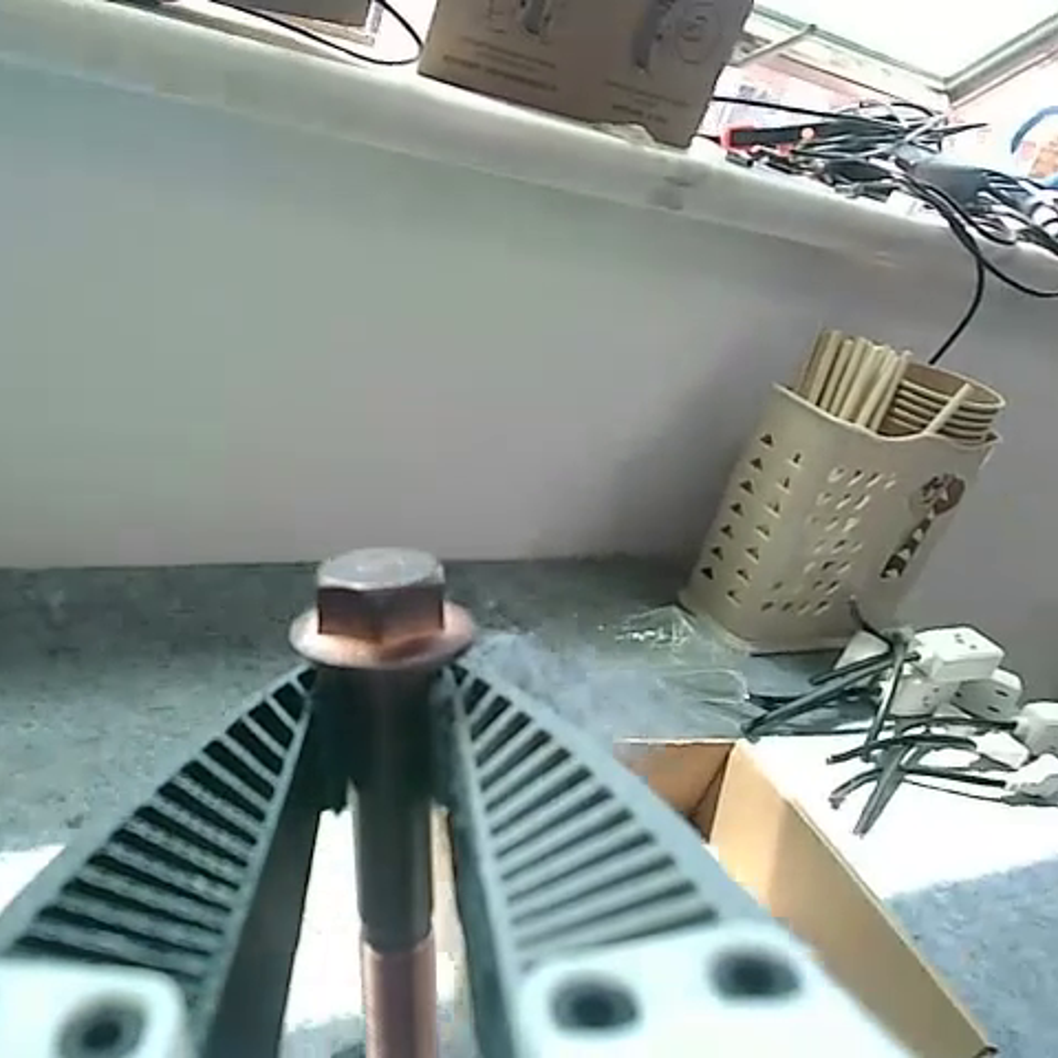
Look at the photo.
Q: depth check: the beige holder vs the cardboard box at x=594, y=60, which is farther
A: the beige holder
Q: need width of the beige holder
(in m)
A: 0.147 metres
